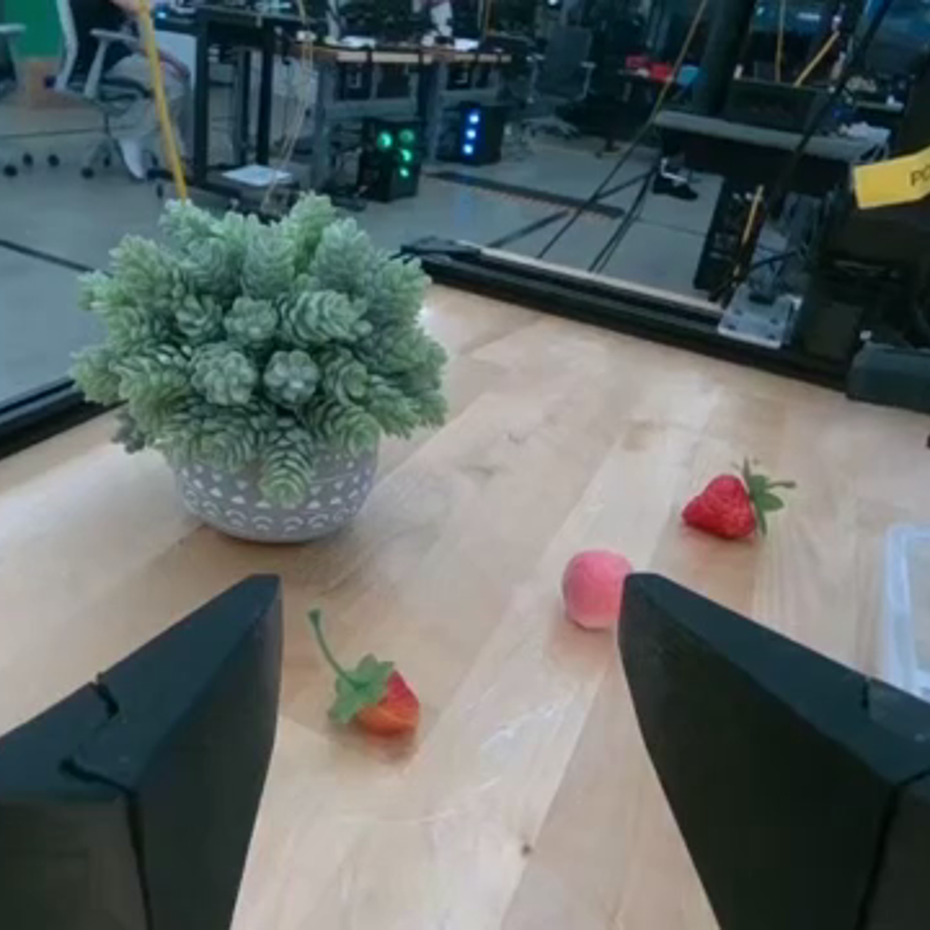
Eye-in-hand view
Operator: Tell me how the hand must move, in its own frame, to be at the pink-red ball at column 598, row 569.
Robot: The gripper should go 7.7 centimeters to the right, 9.9 centimeters down and 21.4 centimeters forward.
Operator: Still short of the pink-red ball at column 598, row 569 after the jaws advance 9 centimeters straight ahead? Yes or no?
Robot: yes
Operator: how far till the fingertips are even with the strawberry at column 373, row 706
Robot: 13.8 centimeters along the approach axis.
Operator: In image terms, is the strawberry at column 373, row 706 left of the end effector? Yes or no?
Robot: yes
